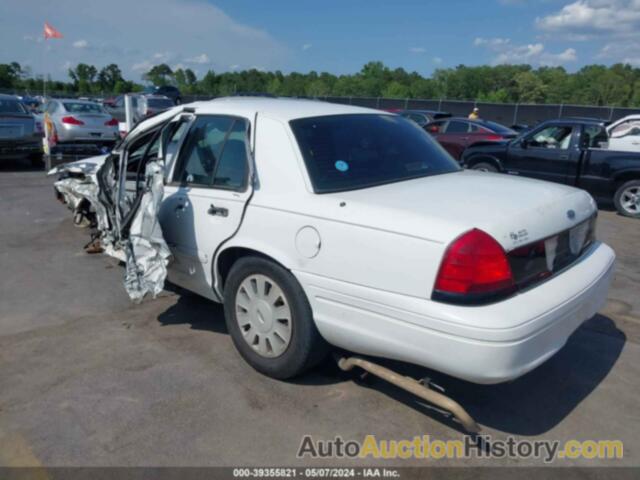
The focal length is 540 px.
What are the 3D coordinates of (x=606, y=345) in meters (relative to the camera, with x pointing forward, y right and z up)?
(4.12, 2.17, -0.80)

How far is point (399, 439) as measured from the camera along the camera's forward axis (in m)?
2.94

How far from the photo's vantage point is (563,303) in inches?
111

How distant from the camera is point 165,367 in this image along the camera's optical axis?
3686mm

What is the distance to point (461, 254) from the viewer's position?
2.59m

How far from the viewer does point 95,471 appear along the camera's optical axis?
267 cm

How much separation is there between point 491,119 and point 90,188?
26.7 m

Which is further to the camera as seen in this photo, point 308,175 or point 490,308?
point 308,175

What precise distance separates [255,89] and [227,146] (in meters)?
74.8

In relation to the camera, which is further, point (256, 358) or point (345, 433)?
point (256, 358)

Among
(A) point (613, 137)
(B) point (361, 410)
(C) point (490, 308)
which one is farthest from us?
(A) point (613, 137)

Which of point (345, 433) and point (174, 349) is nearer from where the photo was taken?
point (345, 433)

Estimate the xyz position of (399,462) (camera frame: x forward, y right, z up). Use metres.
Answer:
(2.78, 0.41, -1.14)

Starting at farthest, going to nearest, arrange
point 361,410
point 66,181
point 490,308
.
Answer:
point 66,181 → point 361,410 → point 490,308

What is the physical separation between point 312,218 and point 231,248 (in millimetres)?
803

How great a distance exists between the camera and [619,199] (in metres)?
9.30

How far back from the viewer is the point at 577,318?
3035 mm

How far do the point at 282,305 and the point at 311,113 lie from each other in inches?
53.3

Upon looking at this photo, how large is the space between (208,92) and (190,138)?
221 feet

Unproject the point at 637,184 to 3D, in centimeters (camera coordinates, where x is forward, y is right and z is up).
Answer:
(917, 535, 93)

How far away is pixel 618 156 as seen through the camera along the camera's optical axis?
9266 mm

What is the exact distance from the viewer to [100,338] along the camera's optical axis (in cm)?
412

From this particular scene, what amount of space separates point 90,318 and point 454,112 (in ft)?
91.2
